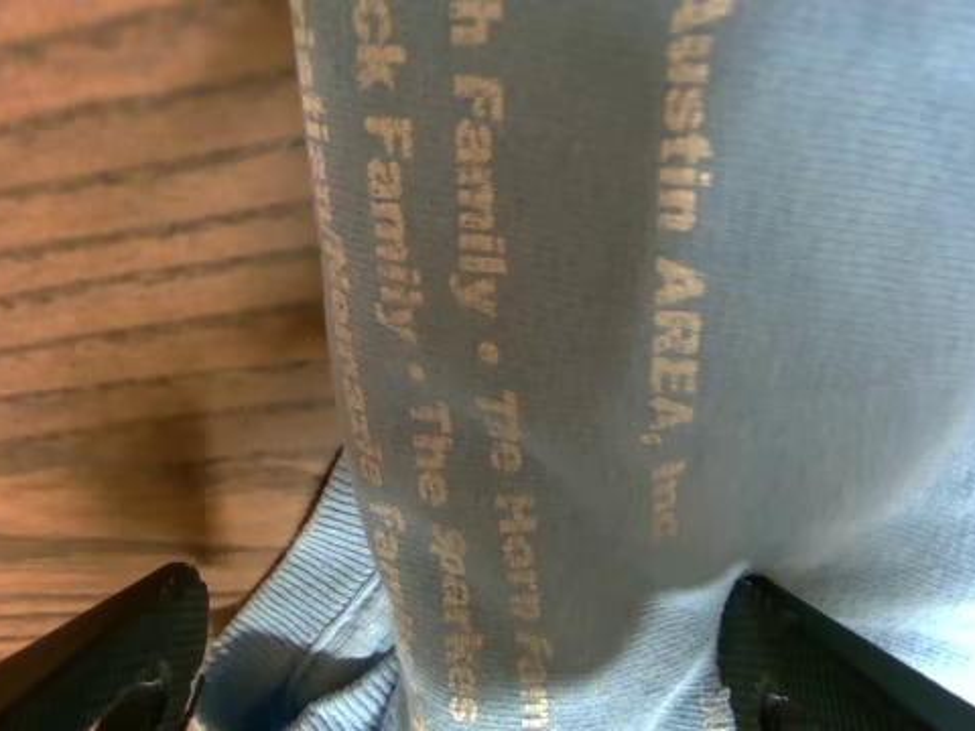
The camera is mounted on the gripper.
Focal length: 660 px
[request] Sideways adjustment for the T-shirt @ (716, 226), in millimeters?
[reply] 32mm to the right.
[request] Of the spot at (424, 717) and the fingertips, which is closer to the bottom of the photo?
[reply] The spot at (424, 717).
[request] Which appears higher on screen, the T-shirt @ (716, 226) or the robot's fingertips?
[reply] The T-shirt @ (716, 226).
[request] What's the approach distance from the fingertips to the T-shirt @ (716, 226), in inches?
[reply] 0.4in.
